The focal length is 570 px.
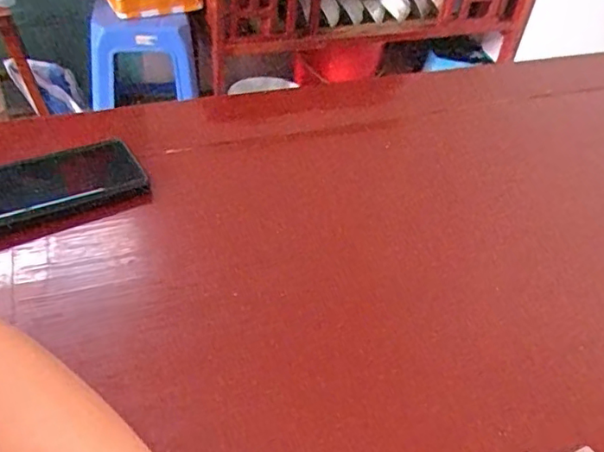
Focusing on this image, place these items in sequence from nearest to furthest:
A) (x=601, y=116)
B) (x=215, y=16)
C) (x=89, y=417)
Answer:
(x=89, y=417)
(x=601, y=116)
(x=215, y=16)

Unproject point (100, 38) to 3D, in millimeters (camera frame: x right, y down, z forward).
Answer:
(-589, -550, 1640)

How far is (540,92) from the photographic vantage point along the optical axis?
0.64m

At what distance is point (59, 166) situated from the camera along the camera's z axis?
0.46m

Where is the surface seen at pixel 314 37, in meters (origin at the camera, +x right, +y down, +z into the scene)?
(0.041, -0.607, 1.827)

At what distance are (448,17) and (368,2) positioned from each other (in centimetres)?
26.7

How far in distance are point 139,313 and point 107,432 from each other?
0.888ft

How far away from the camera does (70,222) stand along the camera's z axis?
436mm

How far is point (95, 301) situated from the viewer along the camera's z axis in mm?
499

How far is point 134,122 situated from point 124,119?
0.01 metres

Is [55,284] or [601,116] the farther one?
[601,116]

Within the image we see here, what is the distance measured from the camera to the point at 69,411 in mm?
259

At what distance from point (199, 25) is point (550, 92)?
1234 millimetres

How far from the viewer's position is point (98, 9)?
5.378 feet

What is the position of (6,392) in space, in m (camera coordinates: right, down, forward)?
(-0.133, 0.075, 0.251)

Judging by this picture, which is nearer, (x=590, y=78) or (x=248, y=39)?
(x=590, y=78)

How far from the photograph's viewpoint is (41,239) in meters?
0.43

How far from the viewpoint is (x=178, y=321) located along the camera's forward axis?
1.796 feet

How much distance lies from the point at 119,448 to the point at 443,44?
77.75 inches

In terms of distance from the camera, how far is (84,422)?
0.26m

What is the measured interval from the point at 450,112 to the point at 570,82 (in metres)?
0.18

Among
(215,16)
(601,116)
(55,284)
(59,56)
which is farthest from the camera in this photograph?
(59,56)

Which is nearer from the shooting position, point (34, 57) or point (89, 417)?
point (89, 417)
